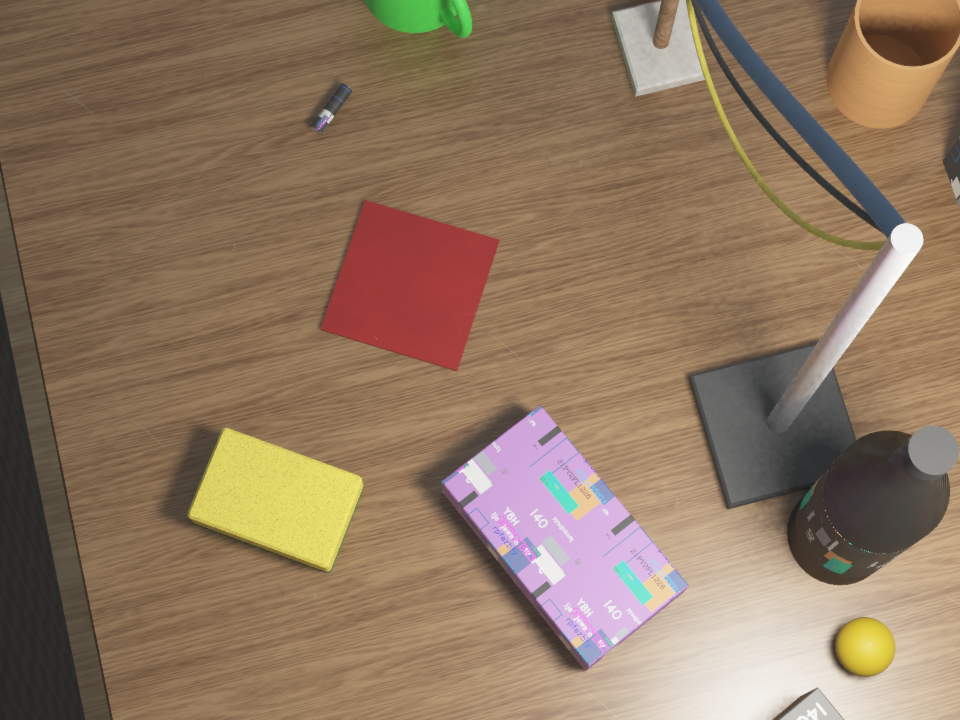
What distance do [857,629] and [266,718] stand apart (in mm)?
431

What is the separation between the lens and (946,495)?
1.211 m

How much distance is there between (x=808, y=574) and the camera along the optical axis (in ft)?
4.578

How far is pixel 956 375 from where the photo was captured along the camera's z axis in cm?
143.5

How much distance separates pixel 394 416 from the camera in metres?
1.425

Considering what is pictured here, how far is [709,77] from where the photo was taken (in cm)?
135.6

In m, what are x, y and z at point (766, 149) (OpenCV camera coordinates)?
(0.226, -0.166, 1.481)

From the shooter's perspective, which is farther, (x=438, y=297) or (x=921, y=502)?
(x=438, y=297)

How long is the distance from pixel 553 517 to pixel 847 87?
0.407 meters

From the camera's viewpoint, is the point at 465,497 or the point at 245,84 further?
the point at 245,84

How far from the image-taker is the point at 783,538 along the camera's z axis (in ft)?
4.601

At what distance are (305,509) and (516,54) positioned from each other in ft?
1.334

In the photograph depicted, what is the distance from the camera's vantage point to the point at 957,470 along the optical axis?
141.6cm

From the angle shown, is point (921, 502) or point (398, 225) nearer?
point (921, 502)

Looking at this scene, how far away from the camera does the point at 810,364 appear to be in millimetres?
1231

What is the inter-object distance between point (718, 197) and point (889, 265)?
466 mm

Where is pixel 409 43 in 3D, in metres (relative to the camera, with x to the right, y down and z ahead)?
(-0.056, -0.253, 1.503)
